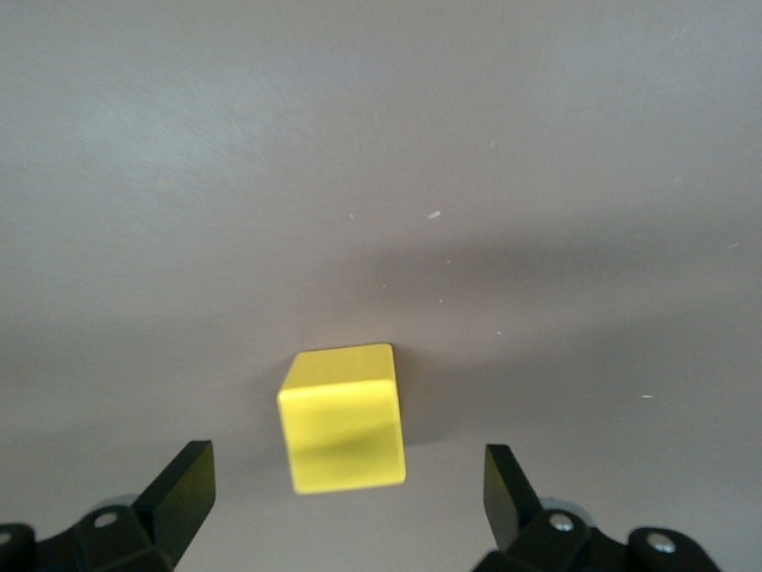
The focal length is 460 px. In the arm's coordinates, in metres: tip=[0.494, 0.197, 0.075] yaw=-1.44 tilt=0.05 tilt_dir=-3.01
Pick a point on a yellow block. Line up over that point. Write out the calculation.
Yellow block: at (344, 416)
Spot straight below the gripper: (356, 424)
Error right in the image ≈ -0.006 m
Error up in the image ≈ 0.004 m
Image right, in the arm's axes = (cos(yaw), sin(yaw)) = (cos(-1.44), sin(-1.44)) = (0.130, -0.991)
Image up, in the arm's axes = (-sin(yaw), cos(yaw)) = (0.991, 0.130)
Move = error right × image right + error up × image up = -0.006 × (0.130, -0.991) + 0.004 × (0.991, 0.130) = (0.003, 0.006) m
Target = tip + move = (0.494, 0.197) + (0.003, 0.006) = (0.497, 0.203) m
Distance to move = √(0.003² + 0.006²) = 0.007 m
Already lined up (within 0.02 m)? 0.007 < 0.02, so yes
